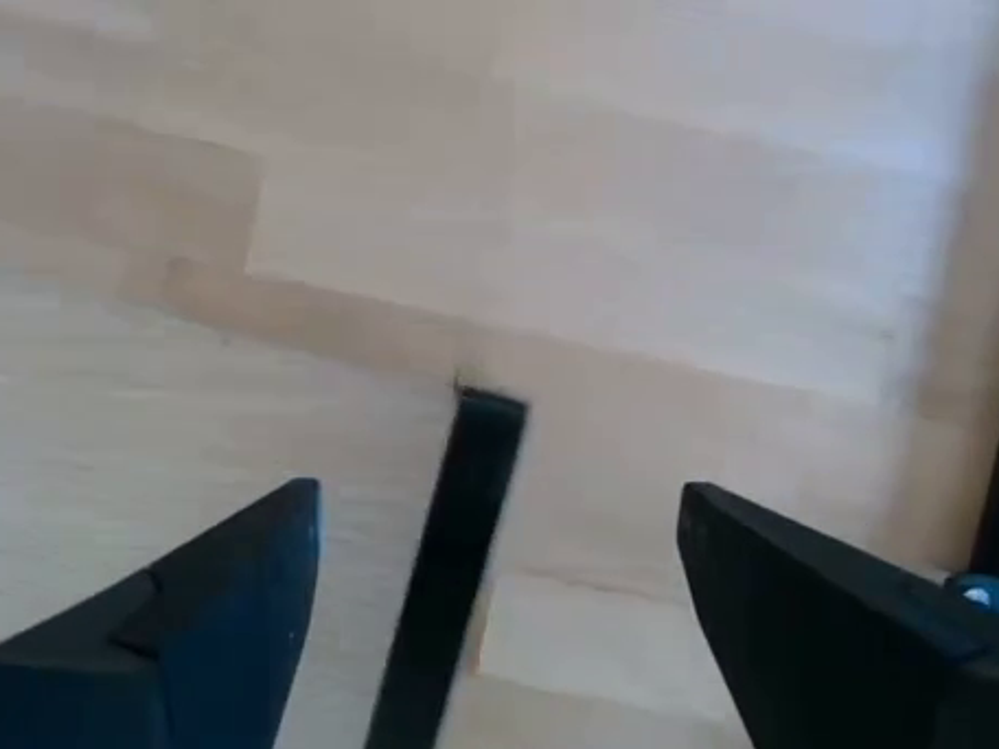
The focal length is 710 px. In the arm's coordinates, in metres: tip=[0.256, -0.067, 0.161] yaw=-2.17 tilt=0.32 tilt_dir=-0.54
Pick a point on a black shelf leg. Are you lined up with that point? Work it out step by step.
Black shelf leg: pixel (467, 559)
Where the gripper would land: (477, 419)
Gap right in the picture ≈ -0.004 m
Gap up in the picture ≈ -0.057 m
Picture right, in the arm's axes = (cos(yaw), sin(yaw)) = (cos(-2.17), sin(-2.17)) = (-0.564, -0.826)
Picture up, in the arm's axes = (-sin(yaw), cos(yaw)) = (0.826, -0.564)
Move = gap right × picture right + gap up × picture up = -0.004 × (-0.564, -0.826) + (-0.057) × (0.826, -0.564) = (-0.045, 0.035) m
Goal = tip + move = (0.256, -0.067) + (-0.045, 0.035) = (0.211, -0.032) m
Length of the move = √((-0.045)² + 0.035²) = 0.057 m
Lined up (within 0.02 m)? 0.057 ≥ 0.02, so no
